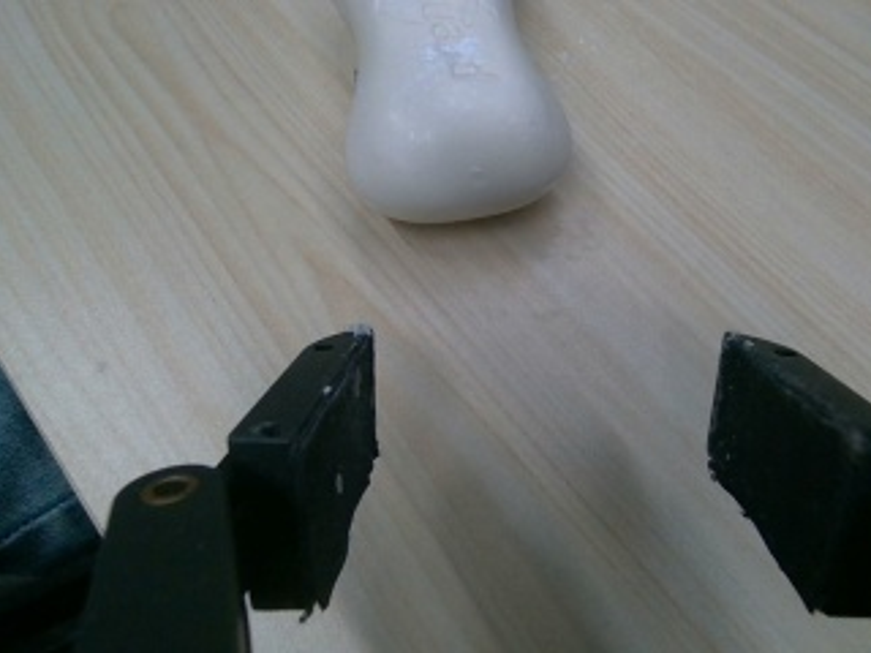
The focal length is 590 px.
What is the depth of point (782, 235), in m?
0.15
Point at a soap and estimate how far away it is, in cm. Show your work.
Location: (455, 126)
Endpoints: (351, 114), (555, 100)
Span in the image = √((555 - 351)² + (114 - 100)²) = 204 px
True span ≈ 4.5 cm
Distance = focal length × true span / span in the image = 590 × 4.5 / 204 = 13.0 cm
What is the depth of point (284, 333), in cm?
13.6
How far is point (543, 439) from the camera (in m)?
0.13
